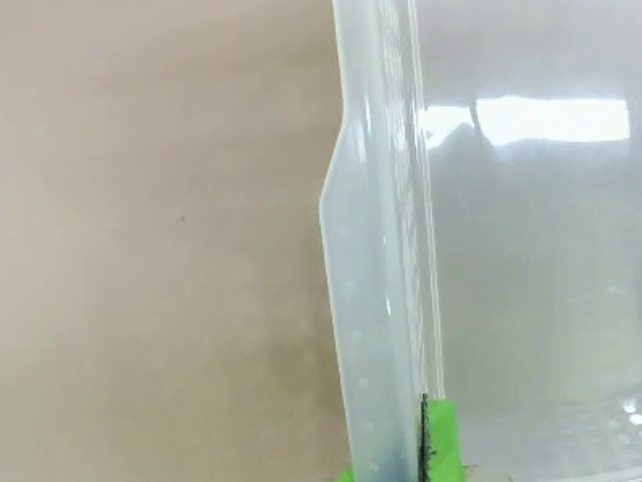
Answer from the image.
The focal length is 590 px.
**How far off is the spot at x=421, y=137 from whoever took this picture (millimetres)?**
170

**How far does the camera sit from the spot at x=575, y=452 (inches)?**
7.4

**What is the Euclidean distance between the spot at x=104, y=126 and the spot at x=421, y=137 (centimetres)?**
10.5

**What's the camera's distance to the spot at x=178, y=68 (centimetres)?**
17.9

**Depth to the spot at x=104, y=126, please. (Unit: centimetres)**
18.7

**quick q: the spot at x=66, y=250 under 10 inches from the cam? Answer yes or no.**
Yes.

